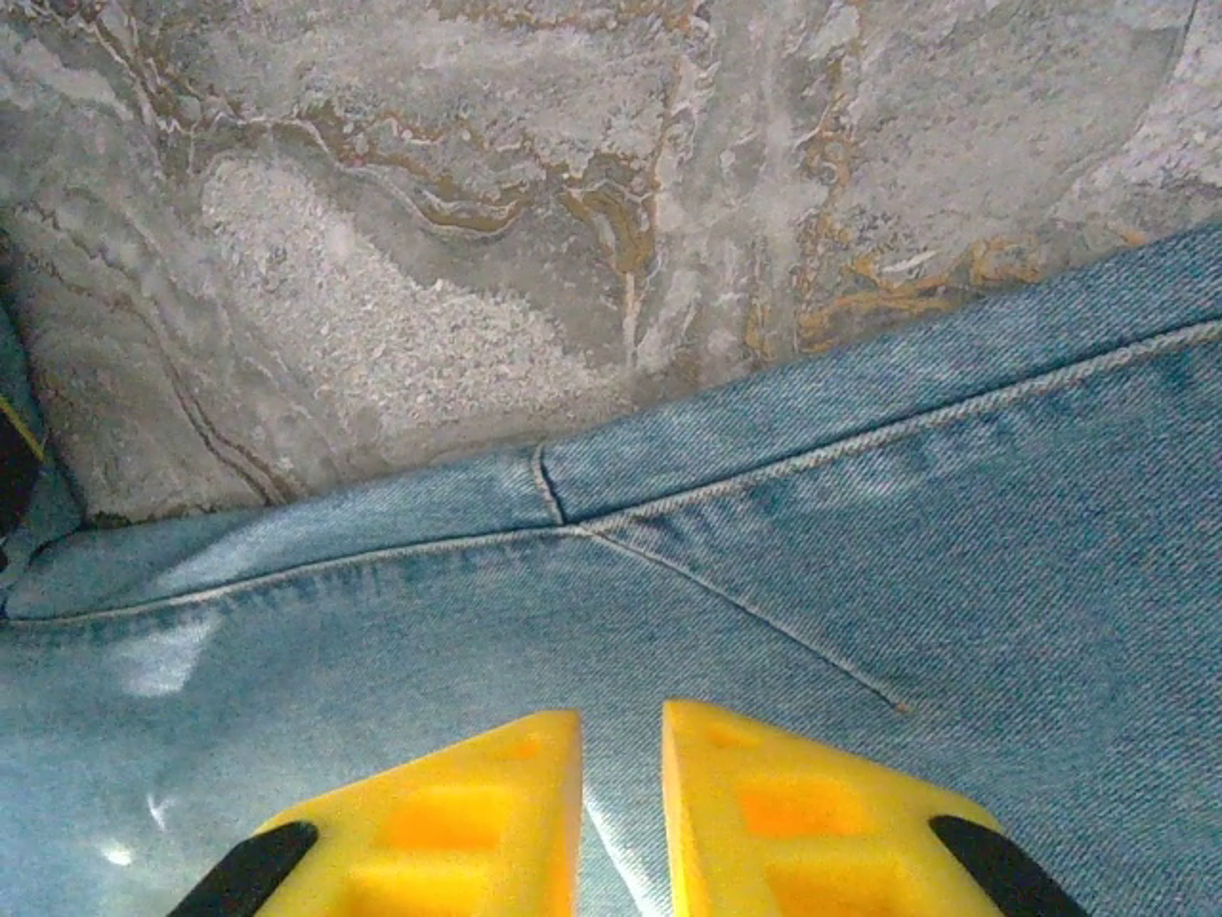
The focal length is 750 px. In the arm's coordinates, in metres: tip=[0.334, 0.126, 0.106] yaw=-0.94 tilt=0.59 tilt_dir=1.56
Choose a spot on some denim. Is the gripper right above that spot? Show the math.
Denim: pixel (927, 549)
Spot straight below the gripper: (799, 577)
Error right in the picture: about 0.026 m
Error up in the picture: about 0.009 m
Picture right, in the arm's axes = (cos(yaw), sin(yaw)) = (cos(-0.94), sin(-0.94)) = (0.590, -0.808)
Picture up, in the arm's axes = (-sin(yaw), cos(yaw)) = (0.808, 0.590)
Move = error right * picture right + error up * picture up = 0.026 * (0.590, -0.808) + 0.009 * (0.808, 0.590) = (0.023, -0.016) m
New position = tip + move = (0.334, 0.126) + (0.023, -0.016) = (0.357, 0.110) m
Length of the move = sqrt(0.023^2 + (-0.016)^2) = 0.028 m
Lined up (within 0.02 m)? 0.028 >= 0.02, so no
